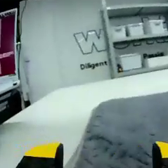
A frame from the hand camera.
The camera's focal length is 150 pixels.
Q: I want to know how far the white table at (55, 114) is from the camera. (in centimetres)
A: approximately 48.6 centimetres
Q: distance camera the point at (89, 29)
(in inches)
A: approximately 113.1 inches
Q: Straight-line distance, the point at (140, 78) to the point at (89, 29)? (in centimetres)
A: approximately 224.0 centimetres
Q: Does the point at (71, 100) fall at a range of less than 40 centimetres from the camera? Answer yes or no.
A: no
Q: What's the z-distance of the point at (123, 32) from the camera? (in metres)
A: approximately 2.391 metres
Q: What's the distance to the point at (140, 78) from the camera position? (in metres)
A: approximately 0.917 metres
